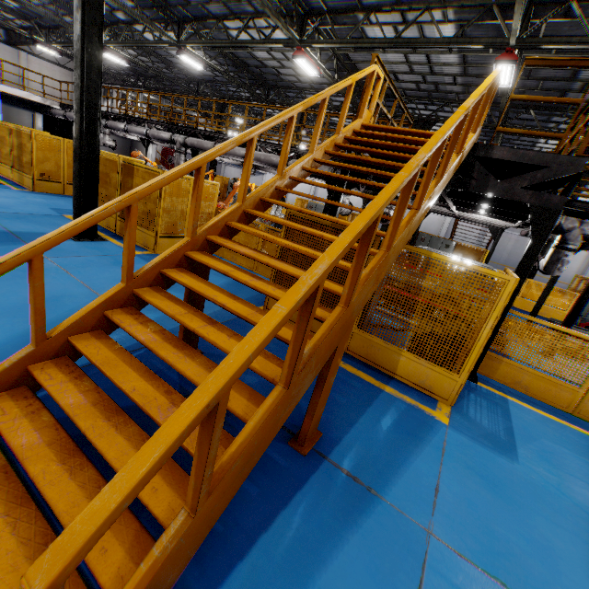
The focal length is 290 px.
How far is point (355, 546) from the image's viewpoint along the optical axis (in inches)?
97.1

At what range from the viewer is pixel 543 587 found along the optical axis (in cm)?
254

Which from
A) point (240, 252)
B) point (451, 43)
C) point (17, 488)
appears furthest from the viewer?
point (451, 43)

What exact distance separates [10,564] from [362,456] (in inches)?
117

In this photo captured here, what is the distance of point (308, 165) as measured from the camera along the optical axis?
5000 mm

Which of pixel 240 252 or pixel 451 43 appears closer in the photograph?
pixel 240 252

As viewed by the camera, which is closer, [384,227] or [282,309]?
[282,309]

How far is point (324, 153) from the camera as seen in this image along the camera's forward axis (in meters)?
5.26

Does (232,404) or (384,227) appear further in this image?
(384,227)

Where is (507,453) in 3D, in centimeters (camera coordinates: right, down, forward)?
(295, 220, 408)

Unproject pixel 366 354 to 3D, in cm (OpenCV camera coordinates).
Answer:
(134, 112, 546)

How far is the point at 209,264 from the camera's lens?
335cm

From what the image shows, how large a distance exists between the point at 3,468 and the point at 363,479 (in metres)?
3.09

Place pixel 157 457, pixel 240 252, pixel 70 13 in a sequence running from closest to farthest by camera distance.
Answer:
pixel 157 457 → pixel 240 252 → pixel 70 13

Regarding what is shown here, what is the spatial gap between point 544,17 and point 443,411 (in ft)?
36.4

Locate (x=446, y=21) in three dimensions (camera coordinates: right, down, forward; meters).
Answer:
(5.16, -9.24, 9.97)

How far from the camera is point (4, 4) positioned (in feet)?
64.0

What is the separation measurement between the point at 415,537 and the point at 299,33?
1541 centimetres

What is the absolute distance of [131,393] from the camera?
2344mm

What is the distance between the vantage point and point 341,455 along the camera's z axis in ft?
10.9

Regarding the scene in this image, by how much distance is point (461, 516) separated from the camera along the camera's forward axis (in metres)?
2.98

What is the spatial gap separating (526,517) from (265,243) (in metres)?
7.60

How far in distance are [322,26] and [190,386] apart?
15180 millimetres
